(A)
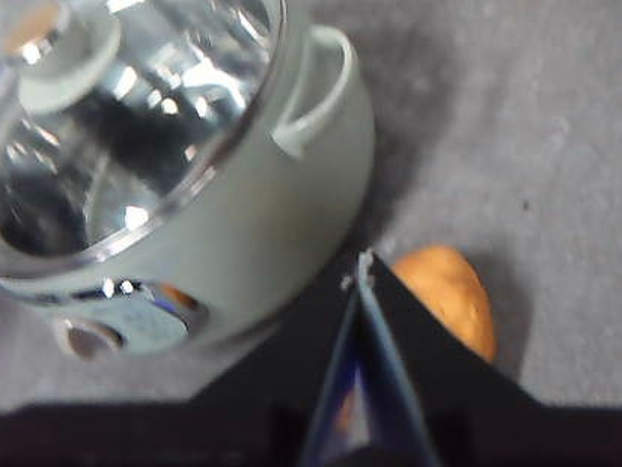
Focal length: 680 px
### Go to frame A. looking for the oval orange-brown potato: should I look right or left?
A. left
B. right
B.

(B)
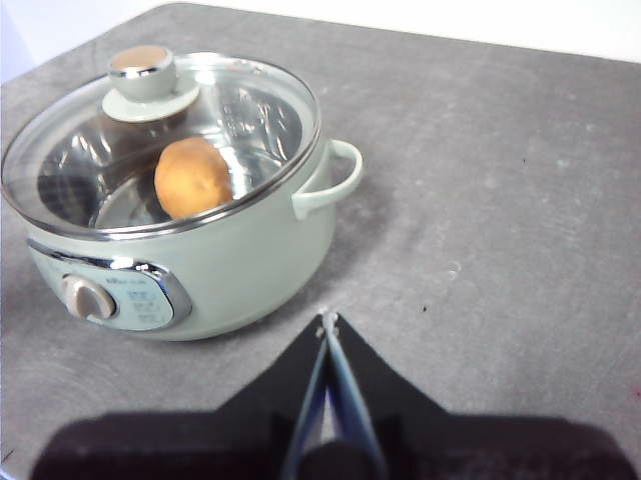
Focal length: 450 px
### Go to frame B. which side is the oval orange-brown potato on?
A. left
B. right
A.

